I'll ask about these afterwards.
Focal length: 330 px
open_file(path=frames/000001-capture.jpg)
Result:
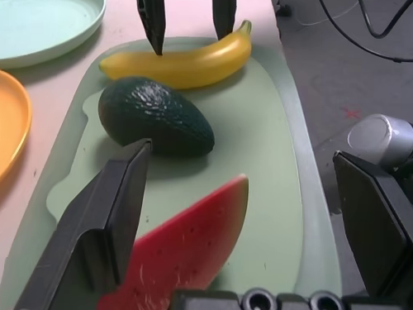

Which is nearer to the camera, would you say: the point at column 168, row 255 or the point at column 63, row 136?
The point at column 168, row 255.
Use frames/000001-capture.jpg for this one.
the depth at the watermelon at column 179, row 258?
Roughly 16.4 centimeters.
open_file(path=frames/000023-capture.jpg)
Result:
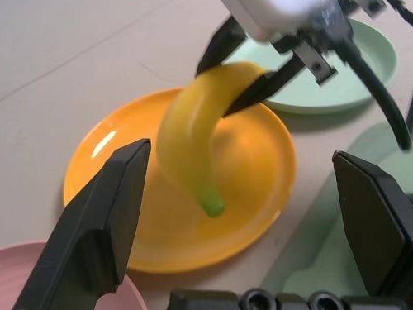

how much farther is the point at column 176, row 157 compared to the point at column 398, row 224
Roughly 15.0 centimeters.
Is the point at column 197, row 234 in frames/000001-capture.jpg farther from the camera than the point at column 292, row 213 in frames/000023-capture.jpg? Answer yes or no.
No.
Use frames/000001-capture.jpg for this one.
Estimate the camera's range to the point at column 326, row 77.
Roughly 145.8 centimeters.
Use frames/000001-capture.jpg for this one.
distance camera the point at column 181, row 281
Roughly 16.9 centimeters.
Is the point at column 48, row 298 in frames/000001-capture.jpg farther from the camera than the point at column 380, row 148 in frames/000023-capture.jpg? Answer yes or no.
No.
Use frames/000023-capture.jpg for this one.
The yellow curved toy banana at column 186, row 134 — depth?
Roughly 23.0 centimeters.
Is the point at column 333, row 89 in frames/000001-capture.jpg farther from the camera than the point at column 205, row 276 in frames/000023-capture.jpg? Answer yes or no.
Yes.
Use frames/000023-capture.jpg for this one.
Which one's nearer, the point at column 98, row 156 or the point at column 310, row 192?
The point at column 310, row 192.
